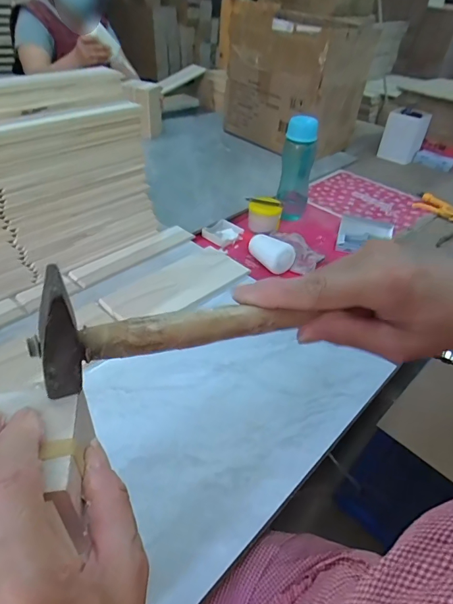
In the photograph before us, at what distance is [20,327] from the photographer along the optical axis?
24.09 inches

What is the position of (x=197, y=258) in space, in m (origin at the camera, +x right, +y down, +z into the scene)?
(-0.060, -0.089, 0.789)

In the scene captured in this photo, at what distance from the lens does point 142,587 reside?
0.17 metres

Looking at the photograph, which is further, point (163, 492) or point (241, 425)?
point (241, 425)

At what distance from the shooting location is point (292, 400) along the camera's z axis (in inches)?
21.33

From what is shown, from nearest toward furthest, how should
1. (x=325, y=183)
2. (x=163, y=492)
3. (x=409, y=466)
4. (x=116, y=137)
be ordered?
1. (x=163, y=492)
2. (x=116, y=137)
3. (x=409, y=466)
4. (x=325, y=183)

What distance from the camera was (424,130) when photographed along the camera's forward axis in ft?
4.28

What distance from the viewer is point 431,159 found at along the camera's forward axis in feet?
4.25

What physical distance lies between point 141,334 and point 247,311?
0.201 feet

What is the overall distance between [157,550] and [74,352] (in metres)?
0.33

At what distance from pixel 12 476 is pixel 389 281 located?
19.8cm

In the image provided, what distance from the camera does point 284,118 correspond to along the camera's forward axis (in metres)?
1.30

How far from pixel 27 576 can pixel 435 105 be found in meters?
1.58

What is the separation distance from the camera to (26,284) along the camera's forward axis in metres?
0.68

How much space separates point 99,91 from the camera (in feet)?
2.19

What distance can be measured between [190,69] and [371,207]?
1.02 m

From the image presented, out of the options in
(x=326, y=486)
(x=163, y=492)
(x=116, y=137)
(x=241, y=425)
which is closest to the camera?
(x=163, y=492)

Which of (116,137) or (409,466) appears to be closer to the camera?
(116,137)

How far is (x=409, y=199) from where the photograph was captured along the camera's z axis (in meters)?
1.10

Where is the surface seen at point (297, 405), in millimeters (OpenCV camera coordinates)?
(100, 146, 538)

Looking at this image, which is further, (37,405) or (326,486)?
(326,486)

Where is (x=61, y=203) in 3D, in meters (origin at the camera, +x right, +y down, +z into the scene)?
(-0.285, -0.170, 0.666)
